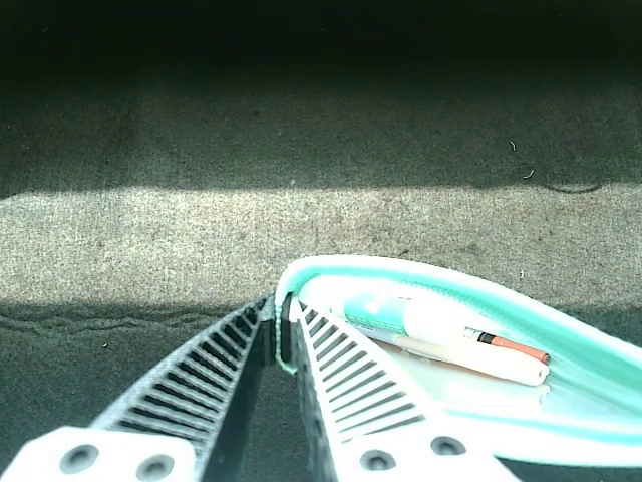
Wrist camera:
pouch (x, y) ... [571, 388]
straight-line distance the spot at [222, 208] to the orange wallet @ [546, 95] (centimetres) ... Orange wallet not visible
